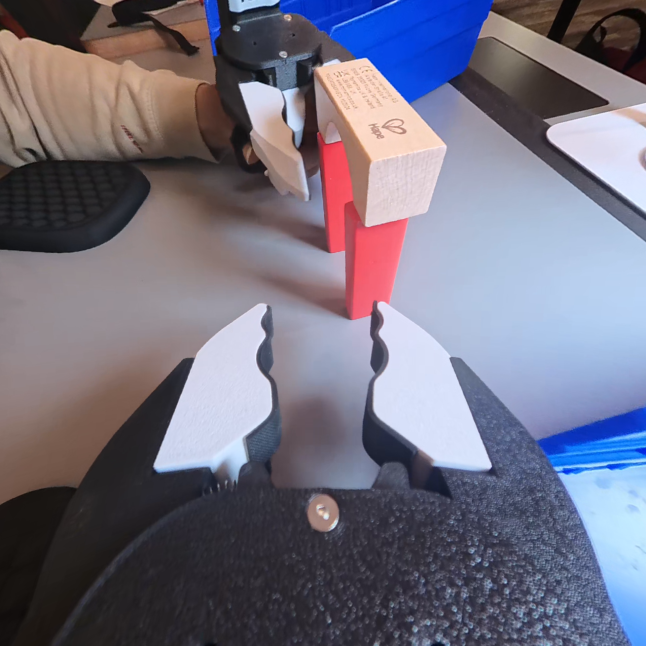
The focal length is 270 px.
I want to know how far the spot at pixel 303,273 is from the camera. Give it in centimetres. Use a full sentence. From the viewpoint of this photo, the spot at pixel 303,273 is 22.8 cm away.
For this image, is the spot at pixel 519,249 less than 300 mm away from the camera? Yes
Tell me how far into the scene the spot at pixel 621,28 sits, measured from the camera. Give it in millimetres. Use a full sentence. The spot at pixel 621,28 is at a depth of 2107 mm.
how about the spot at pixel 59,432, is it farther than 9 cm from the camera Yes
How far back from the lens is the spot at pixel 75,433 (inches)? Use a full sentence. The spot at pixel 75,433 has a depth from the camera of 6.9 in.
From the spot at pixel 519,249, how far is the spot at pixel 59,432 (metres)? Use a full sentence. The spot at pixel 59,432 lies at a distance from the spot at pixel 519,249 of about 0.362 m.
